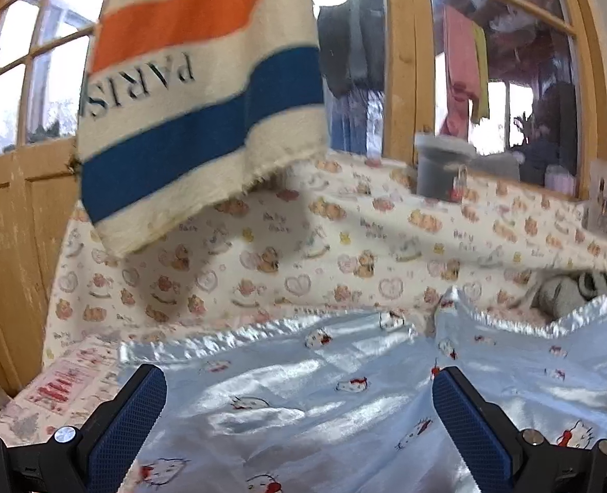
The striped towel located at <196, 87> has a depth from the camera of 29.0 centimetres.
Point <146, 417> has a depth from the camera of 8.3 centimetres.
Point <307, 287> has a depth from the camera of 42.1 centimetres.
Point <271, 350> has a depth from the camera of 29.2 centimetres.
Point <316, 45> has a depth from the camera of 26.0 centimetres.
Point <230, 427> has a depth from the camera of 17.5 centimetres.
